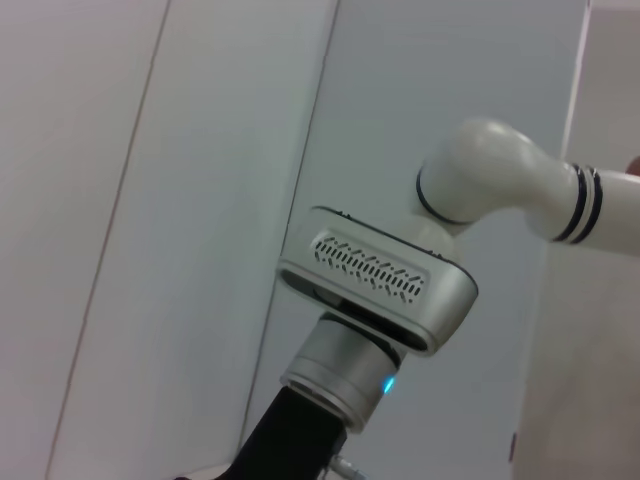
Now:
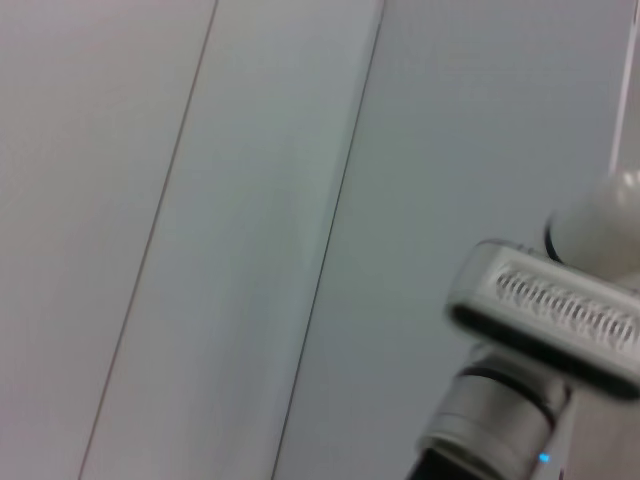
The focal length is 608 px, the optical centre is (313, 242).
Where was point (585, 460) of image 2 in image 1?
[535, 411]
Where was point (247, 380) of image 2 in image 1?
[213, 354]
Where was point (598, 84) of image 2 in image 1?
[553, 57]
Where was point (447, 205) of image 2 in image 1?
[407, 177]
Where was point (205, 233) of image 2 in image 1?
[168, 213]
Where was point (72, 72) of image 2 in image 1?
[26, 56]
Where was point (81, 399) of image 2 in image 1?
[49, 385]
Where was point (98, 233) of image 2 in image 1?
[59, 220]
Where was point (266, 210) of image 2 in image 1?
[228, 186]
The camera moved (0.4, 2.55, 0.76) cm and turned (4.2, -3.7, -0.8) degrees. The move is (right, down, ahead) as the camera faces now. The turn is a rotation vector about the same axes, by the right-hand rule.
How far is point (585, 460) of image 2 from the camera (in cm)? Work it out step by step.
Same point in image 1: (535, 411)
Lens distortion: small
With the camera's turn undone = (535, 411) rotated by (-4.2, 3.7, 0.8) degrees = (584, 469)
Parallax in y = 469 - 460 = 9 px, too small to triangulate
Depth ≈ 153.5 cm
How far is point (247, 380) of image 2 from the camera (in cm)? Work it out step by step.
Same point in image 1: (213, 354)
Lens distortion: small
With the camera's turn undone = (213, 354) rotated by (-4.2, 3.7, 0.8) degrees = (250, 398)
Parallax in y = 398 - 380 = 18 px
Pixels from centre = 398 - 242 = 156 px
Depth = (focal length · move down - pixels from centre · move ahead) / parallax = (608 · 2.55 - 156 · 0.76) / 18 = (1550.4 - 118.56) / 18 = 1431.84 / 18 = 79.5 cm
